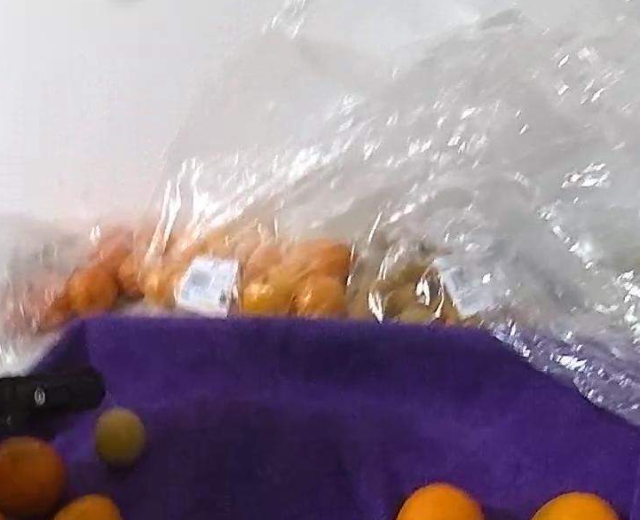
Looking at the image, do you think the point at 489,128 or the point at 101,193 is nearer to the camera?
the point at 489,128

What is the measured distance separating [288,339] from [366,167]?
139 millimetres

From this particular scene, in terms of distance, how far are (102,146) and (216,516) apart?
1.310 feet

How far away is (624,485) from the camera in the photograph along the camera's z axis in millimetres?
166

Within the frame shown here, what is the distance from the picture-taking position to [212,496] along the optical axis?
8.56 inches

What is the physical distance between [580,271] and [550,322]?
3.4 cm

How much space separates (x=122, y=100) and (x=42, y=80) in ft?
0.345

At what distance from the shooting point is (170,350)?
0.987ft

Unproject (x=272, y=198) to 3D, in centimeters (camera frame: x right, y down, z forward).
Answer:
(-3.3, -4.4, 38.2)

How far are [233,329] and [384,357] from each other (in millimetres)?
85

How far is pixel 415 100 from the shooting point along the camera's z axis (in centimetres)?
33.6

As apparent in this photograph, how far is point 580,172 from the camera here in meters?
0.247

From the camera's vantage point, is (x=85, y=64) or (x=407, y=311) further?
(x=85, y=64)

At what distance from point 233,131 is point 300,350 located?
0.623 ft

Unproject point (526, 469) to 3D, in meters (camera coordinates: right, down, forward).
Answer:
(0.085, 0.081, 0.198)

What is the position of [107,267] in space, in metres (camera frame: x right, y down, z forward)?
(-0.175, 0.000, 0.432)

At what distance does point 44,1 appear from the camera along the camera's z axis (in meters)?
0.441

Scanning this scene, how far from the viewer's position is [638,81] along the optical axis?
0.685 ft

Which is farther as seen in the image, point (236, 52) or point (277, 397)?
point (236, 52)

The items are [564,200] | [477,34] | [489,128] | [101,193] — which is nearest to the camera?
[564,200]

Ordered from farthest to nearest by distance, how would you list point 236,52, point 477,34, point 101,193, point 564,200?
1. point 101,193
2. point 236,52
3. point 477,34
4. point 564,200

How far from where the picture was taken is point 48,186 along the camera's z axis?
0.536 meters

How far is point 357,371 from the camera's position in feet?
0.854
